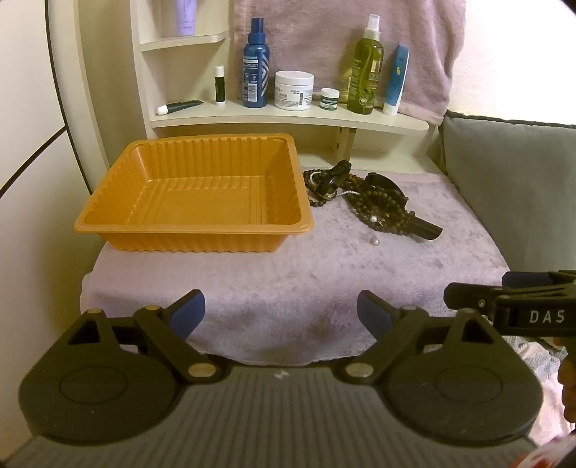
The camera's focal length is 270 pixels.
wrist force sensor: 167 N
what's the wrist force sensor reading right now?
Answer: The wrist force sensor reads 167 N.
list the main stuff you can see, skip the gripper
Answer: Yellow-orange bin, beads, bottles, white jar, shelf unit, grey cushion, lilac cloth
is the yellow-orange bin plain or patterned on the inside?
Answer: Plain, no pattern
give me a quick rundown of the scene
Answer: A yellow-orange plastic bin sits empty on a surface covered with pinkish-lilac cloth, next to a pile of dark beads and black items. Behind it is a cream shelf unit holding bottles, a white jar and other toiletries. A grey cushion is on the right, and black gripper parts fill the bottom of the view.
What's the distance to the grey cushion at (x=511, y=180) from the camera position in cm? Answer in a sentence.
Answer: Relative to the camera, the grey cushion at (x=511, y=180) sits at a depth of 31.8 cm.
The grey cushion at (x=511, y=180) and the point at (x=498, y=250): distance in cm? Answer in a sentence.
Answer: The straight-line distance between the grey cushion at (x=511, y=180) and the point at (x=498, y=250) is 12.0 cm.
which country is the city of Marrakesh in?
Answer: Morocco
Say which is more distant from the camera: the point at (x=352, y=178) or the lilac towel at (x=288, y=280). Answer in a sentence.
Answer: In this photo, of the point at (x=352, y=178) and the lilac towel at (x=288, y=280), the more distant one is the point at (x=352, y=178).
